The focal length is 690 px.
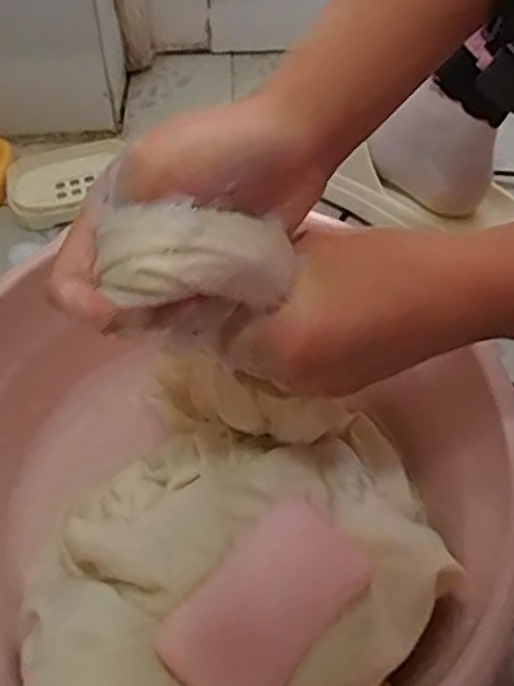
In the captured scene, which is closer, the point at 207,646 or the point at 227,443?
the point at 207,646

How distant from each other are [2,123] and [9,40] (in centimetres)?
9.2

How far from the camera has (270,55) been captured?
735mm

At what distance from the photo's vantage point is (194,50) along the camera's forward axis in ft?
2.424

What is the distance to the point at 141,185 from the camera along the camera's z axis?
0.235m

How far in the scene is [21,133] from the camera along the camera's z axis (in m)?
0.659

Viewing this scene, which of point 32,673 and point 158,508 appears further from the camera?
point 158,508

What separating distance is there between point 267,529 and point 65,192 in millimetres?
404

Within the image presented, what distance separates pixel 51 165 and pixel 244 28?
0.854 ft

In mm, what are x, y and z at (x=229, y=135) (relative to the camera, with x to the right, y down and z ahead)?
(-10, -76, 244)

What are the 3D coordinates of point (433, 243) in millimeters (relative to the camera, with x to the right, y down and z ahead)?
(69, -40, 274)

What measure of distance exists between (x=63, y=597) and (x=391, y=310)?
19.5cm

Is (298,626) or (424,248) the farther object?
(298,626)

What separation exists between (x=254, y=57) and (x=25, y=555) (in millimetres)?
560

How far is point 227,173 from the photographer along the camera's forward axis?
9.53 inches

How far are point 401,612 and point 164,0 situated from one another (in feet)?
1.973

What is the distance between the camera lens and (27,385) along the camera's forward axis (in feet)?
1.418

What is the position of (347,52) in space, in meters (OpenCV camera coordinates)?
(0.035, -0.110, 0.250)

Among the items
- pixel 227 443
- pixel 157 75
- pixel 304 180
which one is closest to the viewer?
pixel 304 180

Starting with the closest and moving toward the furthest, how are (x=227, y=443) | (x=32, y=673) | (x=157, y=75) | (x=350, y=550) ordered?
(x=32, y=673)
(x=350, y=550)
(x=227, y=443)
(x=157, y=75)

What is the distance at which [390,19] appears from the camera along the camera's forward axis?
249 mm

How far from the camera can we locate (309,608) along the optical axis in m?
0.330

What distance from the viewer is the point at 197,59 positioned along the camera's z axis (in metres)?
0.739
